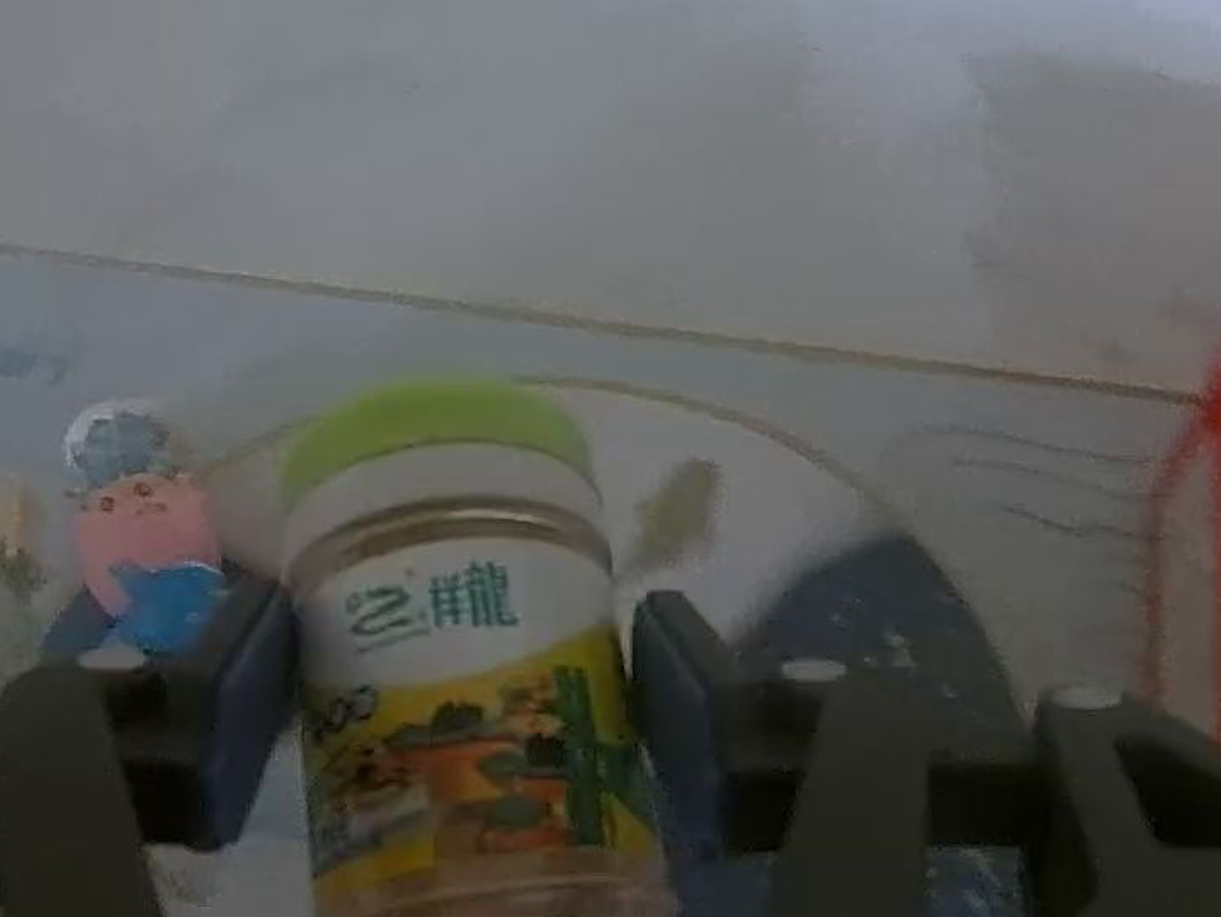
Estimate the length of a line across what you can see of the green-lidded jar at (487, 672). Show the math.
Real size: about 3.4 cm
Endpoints: (302, 688), (621, 662)
Size in pixels = sqrt((621 - 302)^2 + (688 - 662)^2) = 320 px
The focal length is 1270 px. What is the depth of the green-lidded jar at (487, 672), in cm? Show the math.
Depth = focal length * real size / size in pixels = 1270 * 3.4 / 320 = 13.5 cm
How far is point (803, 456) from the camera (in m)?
0.316
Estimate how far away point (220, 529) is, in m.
0.318
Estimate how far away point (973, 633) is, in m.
0.278
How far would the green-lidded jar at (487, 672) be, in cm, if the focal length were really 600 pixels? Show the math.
Depth = focal length * real size / size in pixels = 600 * 3.4 / 320 = 6.4 cm
